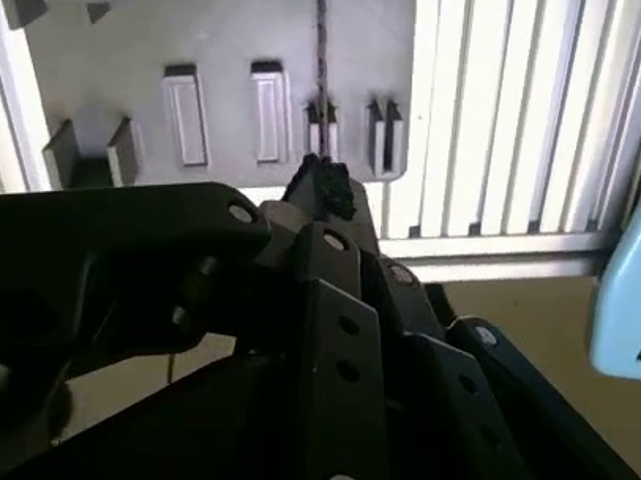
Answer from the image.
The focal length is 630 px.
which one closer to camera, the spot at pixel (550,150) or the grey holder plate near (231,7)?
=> The grey holder plate near (231,7).
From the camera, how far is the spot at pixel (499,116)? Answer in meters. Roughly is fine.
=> 0.37 m.
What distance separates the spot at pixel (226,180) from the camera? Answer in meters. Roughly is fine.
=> 0.37 m.
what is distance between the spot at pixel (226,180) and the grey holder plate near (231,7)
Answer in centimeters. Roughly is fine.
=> 10 cm.
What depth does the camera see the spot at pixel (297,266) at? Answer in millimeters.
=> 110 mm.
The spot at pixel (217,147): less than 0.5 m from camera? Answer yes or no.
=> Yes.
